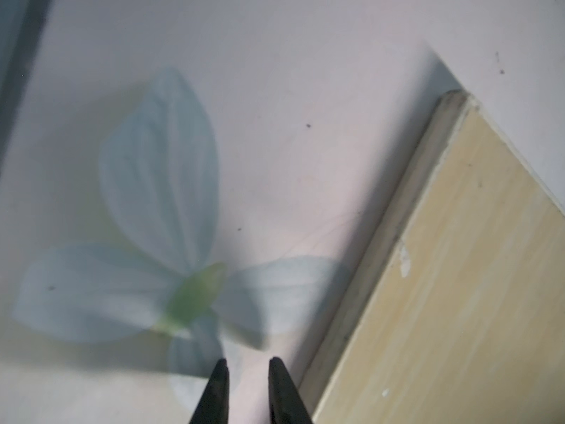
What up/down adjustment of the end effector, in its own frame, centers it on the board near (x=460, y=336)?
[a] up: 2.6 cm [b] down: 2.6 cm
b
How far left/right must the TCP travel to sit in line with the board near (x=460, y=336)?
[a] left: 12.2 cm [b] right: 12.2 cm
b
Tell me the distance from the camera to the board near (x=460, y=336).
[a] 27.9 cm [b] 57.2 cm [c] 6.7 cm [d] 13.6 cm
d
